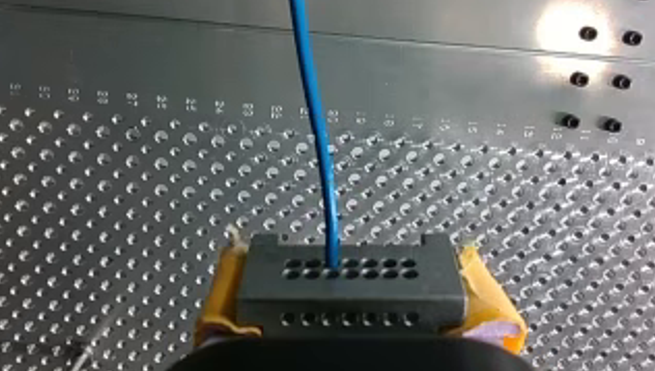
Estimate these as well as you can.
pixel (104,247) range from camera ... 47.2 centimetres
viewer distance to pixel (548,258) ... 47.2 centimetres
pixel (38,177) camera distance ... 45.5 centimetres
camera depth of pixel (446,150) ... 44.5 centimetres
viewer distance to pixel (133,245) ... 47.1 centimetres
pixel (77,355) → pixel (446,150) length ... 32.9 centimetres
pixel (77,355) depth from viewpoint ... 50.1 centimetres
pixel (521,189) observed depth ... 45.6 centimetres
